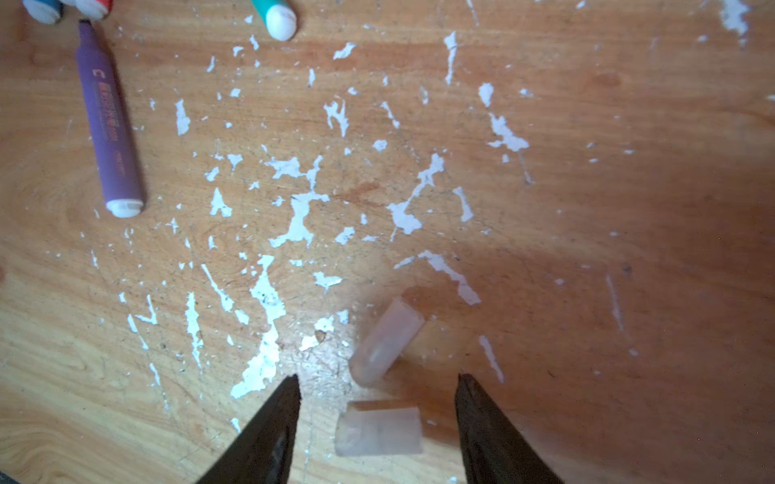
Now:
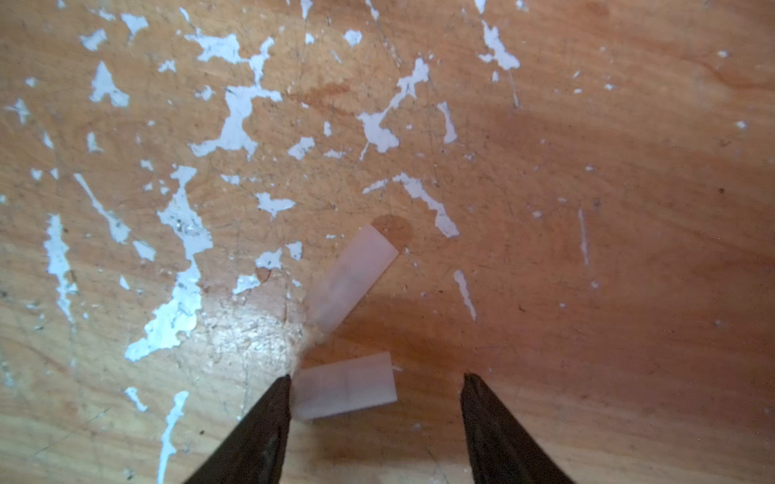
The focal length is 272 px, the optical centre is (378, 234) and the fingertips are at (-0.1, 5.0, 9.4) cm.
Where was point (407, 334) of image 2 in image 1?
[438, 392]
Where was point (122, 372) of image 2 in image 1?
[229, 406]
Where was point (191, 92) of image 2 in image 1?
[269, 201]
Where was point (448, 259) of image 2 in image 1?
[472, 325]
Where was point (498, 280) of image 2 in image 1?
[524, 345]
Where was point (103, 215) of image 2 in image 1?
[217, 292]
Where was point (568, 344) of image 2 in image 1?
[606, 413]
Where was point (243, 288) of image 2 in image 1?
[306, 346]
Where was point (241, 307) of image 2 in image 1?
[306, 361]
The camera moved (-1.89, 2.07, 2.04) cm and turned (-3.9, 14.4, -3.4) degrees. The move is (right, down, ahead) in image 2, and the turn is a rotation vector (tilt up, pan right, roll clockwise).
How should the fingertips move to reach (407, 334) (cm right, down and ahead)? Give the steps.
Same point in image 1: (438, 392)
Lens distortion: small
Without the rotation = (438, 392) rotated by (3.9, -14.4, 3.4) degrees = (359, 367)
Shift in x = 359 - 407 = -48 px
Pixels from centre = 359 - 378 = -19 px
Depth = (focal length * move right - pixels from centre * move ahead) / shift = (272 * (-1.89) - (-19) * 2.04) / (-48) = (-514.08 - (-38.76)) / (-48) = -475.32 / (-48) = 9.9 cm
Right of the camera ≈ 1.0 cm
Down from the camera ≈ 3.4 cm
Offset = (right, down, depth) - fingertips = (1.0, 3.4, 9.9) - (-0.1, 5.0, 9.4) = (1.1, -1.6, 0.5) cm
Would closing now pinch that exact spot? maybe
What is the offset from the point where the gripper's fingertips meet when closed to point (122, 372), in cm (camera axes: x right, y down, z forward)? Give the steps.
Same point in image 1: (229, 406)
Lens distortion: small, but non-square pixels can throw off triangulation
Depth ≈ 10.2 cm
Right of the camera ≈ -9.6 cm
Down from the camera ≈ 4.9 cm
Offset = (right, down, depth) - fingertips = (-9.6, 4.9, 10.2) - (-0.1, 5.0, 9.4) = (-9.5, -0.1, 0.8) cm
Would closing now pinch that exact spot? no
